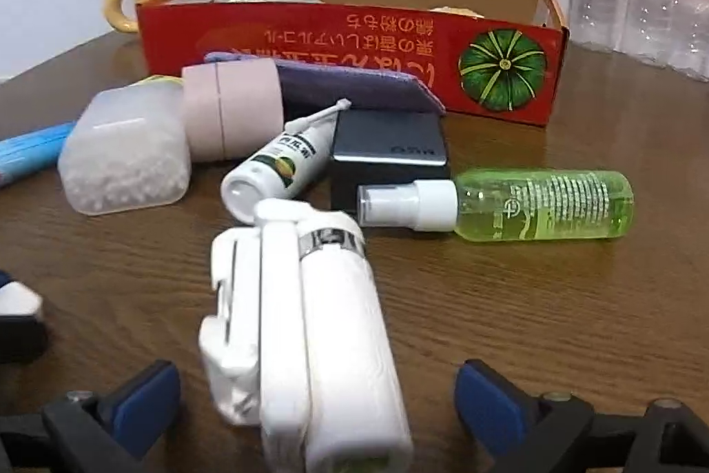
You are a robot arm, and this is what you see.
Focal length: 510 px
width across the green spray bottle at x=513, y=203:
31 mm
